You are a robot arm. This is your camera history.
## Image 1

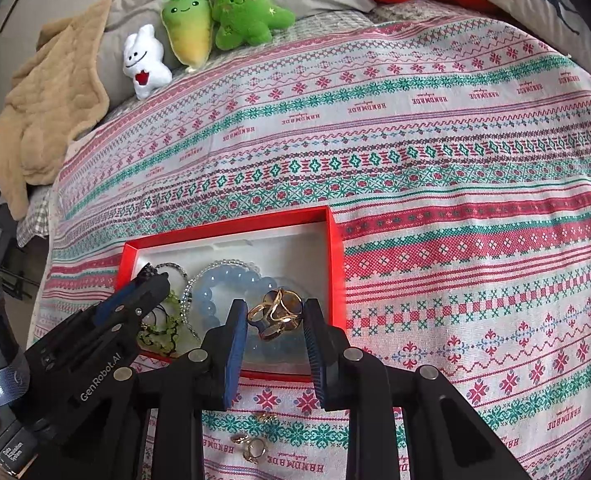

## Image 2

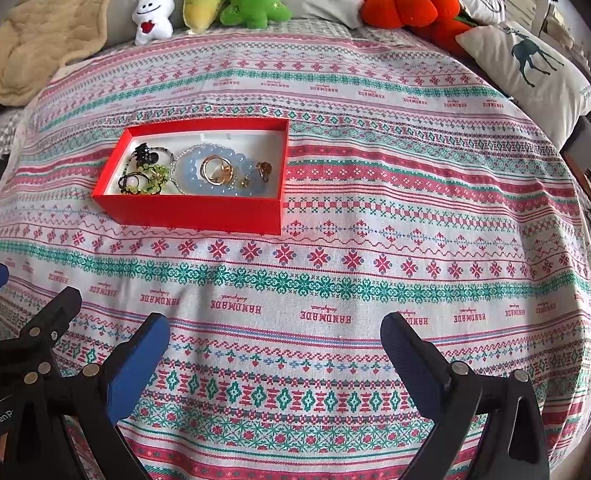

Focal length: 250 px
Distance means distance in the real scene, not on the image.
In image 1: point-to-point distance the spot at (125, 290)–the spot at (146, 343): 1.9 inches
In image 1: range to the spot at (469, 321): 5.0 inches
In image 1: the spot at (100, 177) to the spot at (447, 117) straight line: 21.0 inches
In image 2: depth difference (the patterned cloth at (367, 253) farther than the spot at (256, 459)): 3.3 inches
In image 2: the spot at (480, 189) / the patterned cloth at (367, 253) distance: 7.7 inches
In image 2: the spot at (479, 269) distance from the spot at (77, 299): 13.4 inches
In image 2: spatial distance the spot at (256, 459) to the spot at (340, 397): 3.1 inches
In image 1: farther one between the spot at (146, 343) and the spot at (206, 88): The spot at (206, 88)
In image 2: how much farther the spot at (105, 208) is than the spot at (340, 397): 1.4 inches
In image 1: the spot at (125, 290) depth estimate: 6.5 inches
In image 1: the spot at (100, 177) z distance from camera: 14.0 inches
